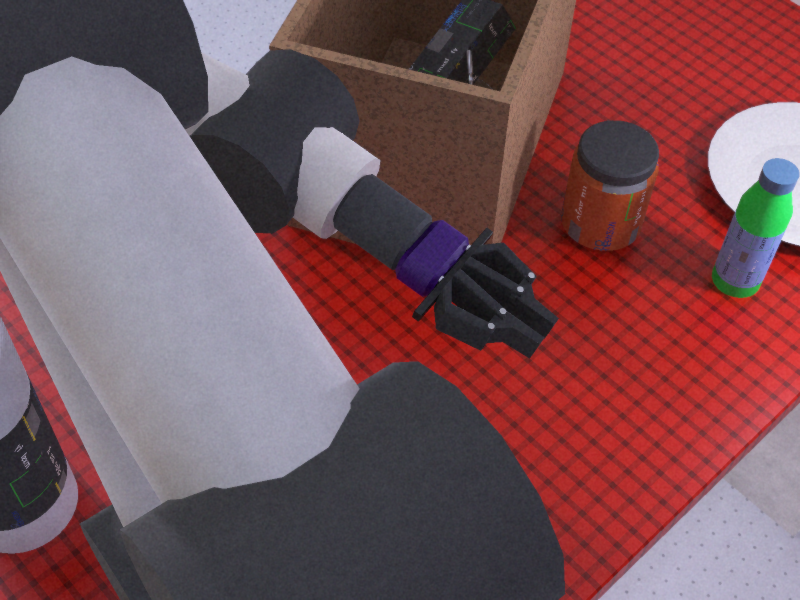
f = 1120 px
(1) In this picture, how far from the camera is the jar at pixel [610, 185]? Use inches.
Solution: 38.8 in.
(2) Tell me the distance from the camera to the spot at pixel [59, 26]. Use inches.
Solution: 16.4 in.
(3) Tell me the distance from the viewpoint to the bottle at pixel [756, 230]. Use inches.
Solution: 37.6 in.
